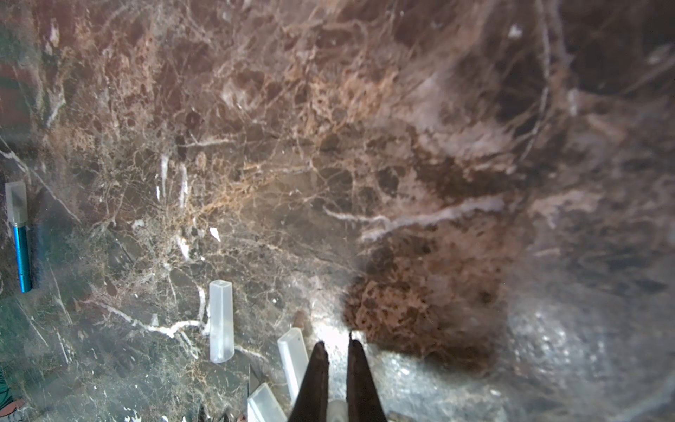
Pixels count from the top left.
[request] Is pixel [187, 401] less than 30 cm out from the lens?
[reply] yes
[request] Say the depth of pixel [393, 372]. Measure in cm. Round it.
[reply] It's 10 cm away.
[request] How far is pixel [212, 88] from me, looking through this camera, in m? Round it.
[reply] It's roughly 0.11 m from the lens.
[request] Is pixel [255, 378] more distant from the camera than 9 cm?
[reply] yes
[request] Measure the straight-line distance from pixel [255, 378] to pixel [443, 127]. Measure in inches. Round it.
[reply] Around 6 in.
